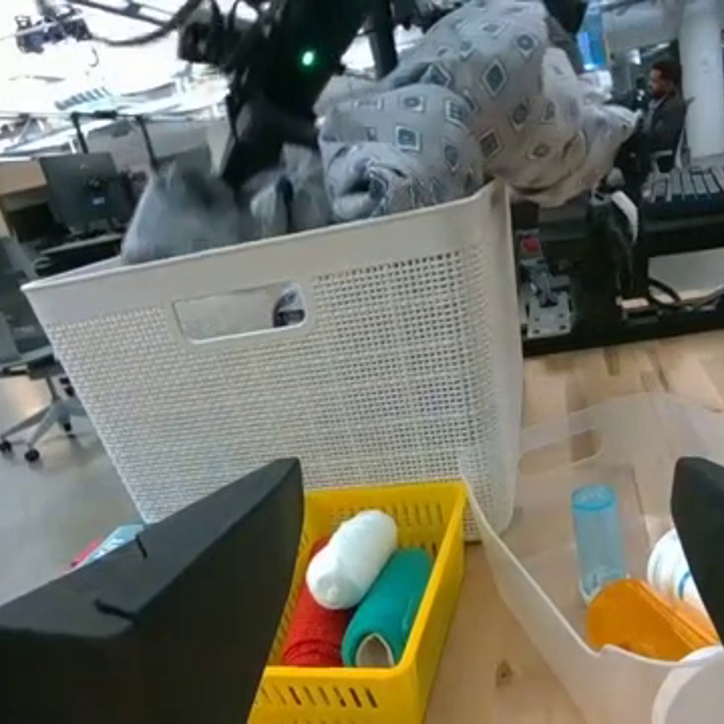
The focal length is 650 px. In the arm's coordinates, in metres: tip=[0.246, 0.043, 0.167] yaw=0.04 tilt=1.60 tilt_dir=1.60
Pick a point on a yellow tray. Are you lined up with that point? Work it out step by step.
Yellow tray: pixel (302, 694)
Spot straight below the gripper: below the image
Error right in the image ≈ -0.100 m
Error up in the image ≈ 0.123 m
Image right, in the arm's axes = (cos(yaw), sin(yaw)) = (cos(0.04), sin(0.04)) = (0.999, 0.040)
Image up, in the arm's axes = (-sin(yaw), cos(yaw)) = (-0.040, 0.999)
Move = error right × image right + error up × image up = -0.100 × (0.999, 0.040) + 0.123 × (-0.040, 0.999) = (-0.105, 0.119) m
Goal = tip + move = (0.246, 0.043) + (-0.105, 0.119) = (0.141, 0.162) m
Distance to move = √((-0.105)² + 0.119²) = 0.159 m
Lined up (within 0.02 m)? 0.159 ≥ 0.02, so no
